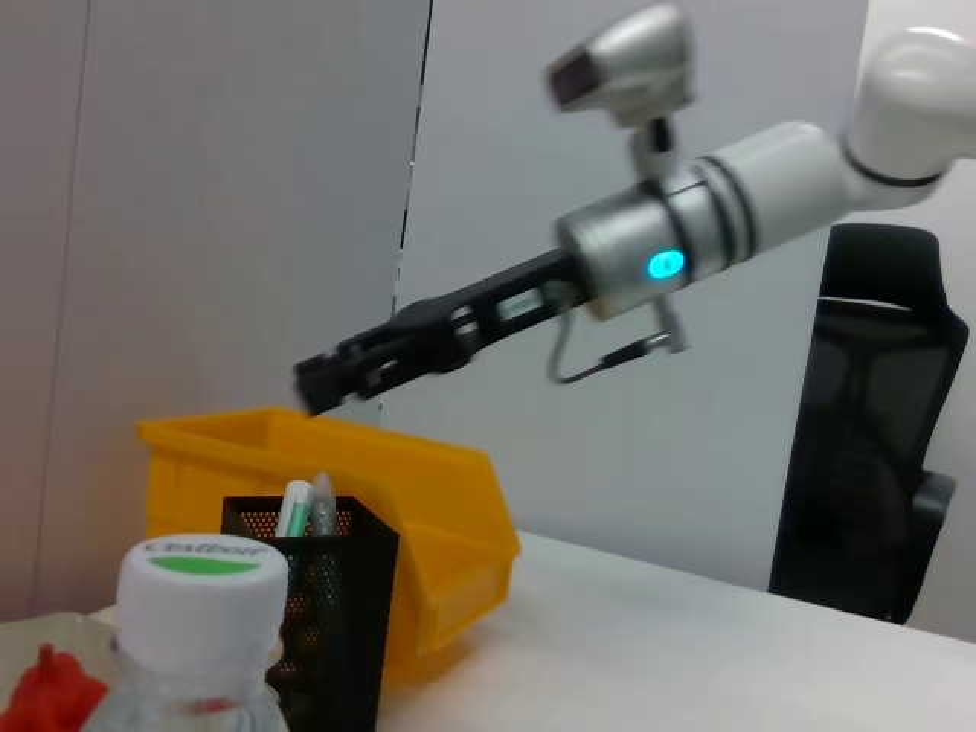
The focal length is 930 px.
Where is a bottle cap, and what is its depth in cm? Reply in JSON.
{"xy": [202, 595], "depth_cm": 16.9}
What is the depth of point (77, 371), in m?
0.589
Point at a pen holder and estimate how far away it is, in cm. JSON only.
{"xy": [327, 677], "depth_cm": 44.4}
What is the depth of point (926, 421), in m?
2.117
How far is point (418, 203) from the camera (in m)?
0.921
